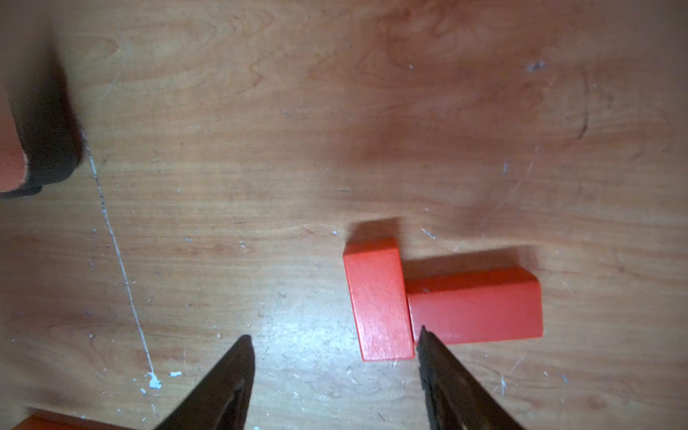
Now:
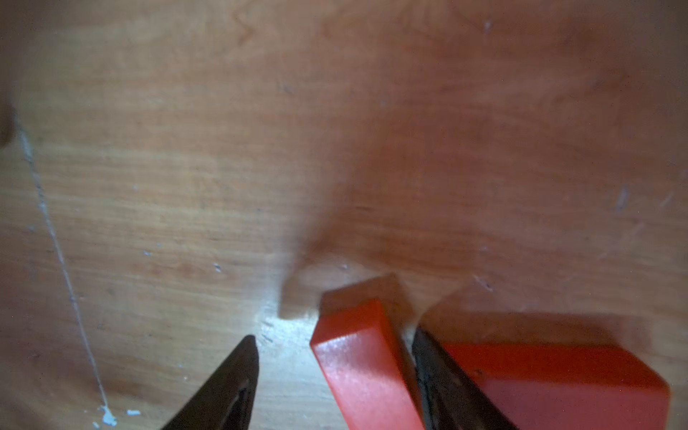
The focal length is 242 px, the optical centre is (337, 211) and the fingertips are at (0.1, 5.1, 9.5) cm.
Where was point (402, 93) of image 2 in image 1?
[363, 111]
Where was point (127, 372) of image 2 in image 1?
[170, 339]
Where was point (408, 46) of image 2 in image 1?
[364, 82]
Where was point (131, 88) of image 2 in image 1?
[176, 119]
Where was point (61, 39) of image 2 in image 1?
[124, 88]
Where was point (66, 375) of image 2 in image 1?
[117, 350]
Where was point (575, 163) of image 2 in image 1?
[474, 148]
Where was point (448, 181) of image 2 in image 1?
[398, 166]
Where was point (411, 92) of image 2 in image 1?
[368, 110]
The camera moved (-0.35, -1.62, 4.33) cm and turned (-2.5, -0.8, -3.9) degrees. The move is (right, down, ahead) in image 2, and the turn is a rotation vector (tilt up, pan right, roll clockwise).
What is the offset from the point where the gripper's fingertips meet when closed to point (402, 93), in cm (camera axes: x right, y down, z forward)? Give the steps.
Match in image 1: (363, 111)
Lens distortion: small
Corrected for the turn = (363, 111) rotated by (2.5, 0.8, 3.9) degrees = (374, 100)
Parallax in x = 374 − 402 = -28 px
Pixels from centre = 374 − 337 = 37 px
Depth = (focal length × move right − pixels from centre × move ahead) / parallax = (242 × (-0.35) − 37 × 4.33) / (-28) = (-84.7 − 160.21) / (-28) = -244.91 / (-28) = 8.7 cm
Right of the camera ≈ 2.4 cm
Down from the camera ≈ -4.0 cm
From the fingertips = (right, down, depth) − fingertips = (2.4, -4.0, 8.7) − (0.1, 5.1, 9.5) = (2.3, -9.1, -0.8) cm
If I closed now, would that point be between the fingertips? no
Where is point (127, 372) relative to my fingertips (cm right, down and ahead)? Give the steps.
Match in image 1: (170, 339)
Lens distortion: small
Corrected for the turn = (170, 339) rotated by (2.5, 0.8, 3.9) degrees = (171, 314)
Parallax in y = 314 − 372 = -58 px
Pixels from centre = 314 − 211 = 103 px
Depth = (focal length × move down − pixels from centre × move ahead) / parallax = (242 × (-1.62) − 103 × 4.33) / (-58) = (-392.04 − 445.99) / (-58) = -838.03 / (-58) = 14.4 cm
Right of the camera ≈ -12.6 cm
Down from the camera ≈ 9.0 cm
From the fingertips = (right, down, depth) − fingertips = (-12.6, 9.0, 14.4) − (0.1, 5.1, 9.5) = (-12.7, 3.9, 4.9) cm
If I closed now, would that point be between the fingertips? no
